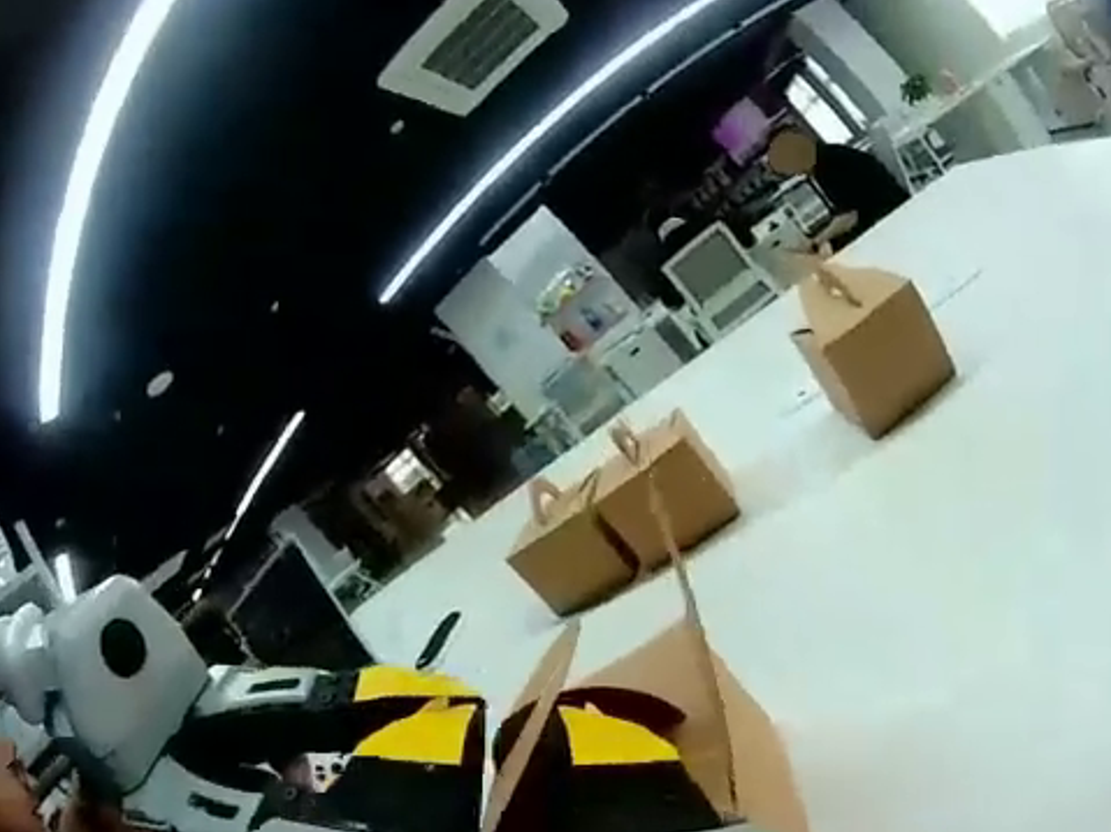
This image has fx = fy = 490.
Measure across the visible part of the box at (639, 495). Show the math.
Real size ≈ 10.6 cm
Edge pixels: (602, 520), (708, 450)
Size in pixels = √((708 − 602)² + (520 − 450)²) = 127 px
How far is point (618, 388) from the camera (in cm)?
333.5
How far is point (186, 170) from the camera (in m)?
1.382
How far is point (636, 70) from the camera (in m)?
3.089
